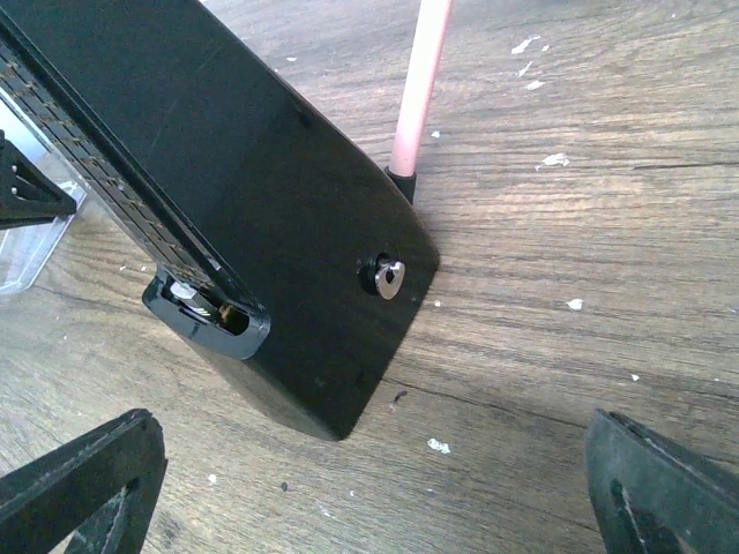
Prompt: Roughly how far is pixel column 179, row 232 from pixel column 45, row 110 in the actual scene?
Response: Best guess: 0.044 m.

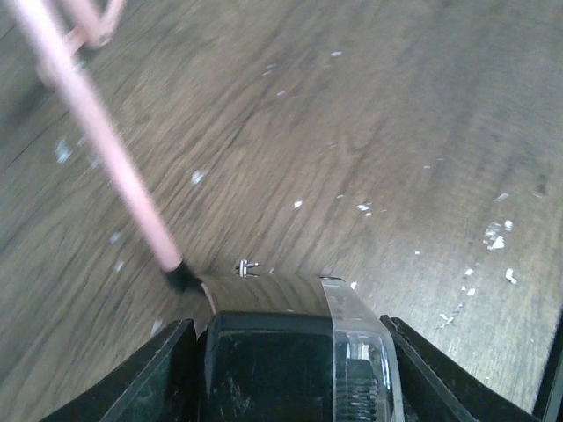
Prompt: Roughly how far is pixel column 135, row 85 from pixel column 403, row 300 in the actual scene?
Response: Best guess: 0.289 m.

